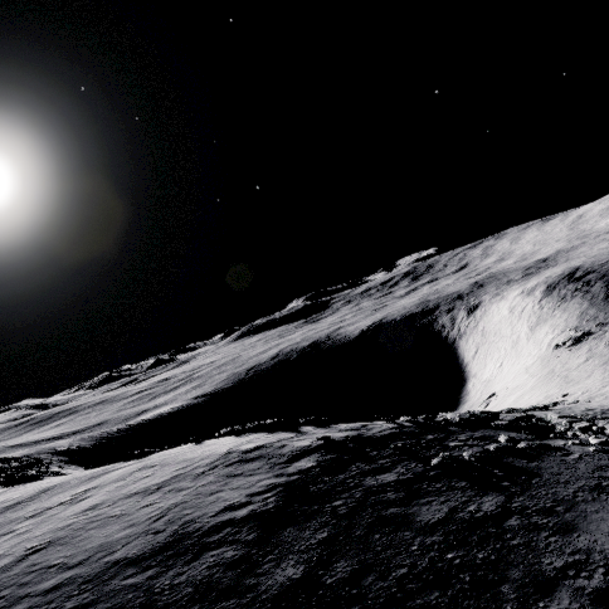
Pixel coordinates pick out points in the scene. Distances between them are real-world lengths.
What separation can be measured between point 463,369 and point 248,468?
2679 inches

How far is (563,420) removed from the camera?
66.1ft

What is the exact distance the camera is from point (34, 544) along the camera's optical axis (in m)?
15.8

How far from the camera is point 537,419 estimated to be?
21412 mm

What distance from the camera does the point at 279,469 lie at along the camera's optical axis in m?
17.1

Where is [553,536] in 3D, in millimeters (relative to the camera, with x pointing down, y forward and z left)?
(6075, 10492, -6493)

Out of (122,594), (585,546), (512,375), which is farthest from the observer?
(512,375)

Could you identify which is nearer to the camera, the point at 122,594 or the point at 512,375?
the point at 122,594

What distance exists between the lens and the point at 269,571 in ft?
35.6

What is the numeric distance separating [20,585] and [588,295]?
2828 inches

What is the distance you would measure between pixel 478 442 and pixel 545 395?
109 feet

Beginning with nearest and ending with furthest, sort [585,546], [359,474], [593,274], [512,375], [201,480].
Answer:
[585,546] < [359,474] < [201,480] < [512,375] < [593,274]

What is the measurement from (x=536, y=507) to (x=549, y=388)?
137ft

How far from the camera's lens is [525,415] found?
874 inches

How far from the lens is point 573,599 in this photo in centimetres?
847

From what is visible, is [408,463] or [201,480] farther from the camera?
[201,480]

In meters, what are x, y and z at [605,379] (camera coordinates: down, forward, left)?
(7.58, 40.23, -30.27)

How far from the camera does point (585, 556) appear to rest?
965cm

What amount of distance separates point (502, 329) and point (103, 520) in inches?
2838

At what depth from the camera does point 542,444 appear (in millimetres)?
16693

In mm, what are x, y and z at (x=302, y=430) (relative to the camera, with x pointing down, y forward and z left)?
(7097, 22519, 89)

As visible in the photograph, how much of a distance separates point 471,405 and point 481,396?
83.8 inches

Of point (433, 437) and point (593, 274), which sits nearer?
point (433, 437)
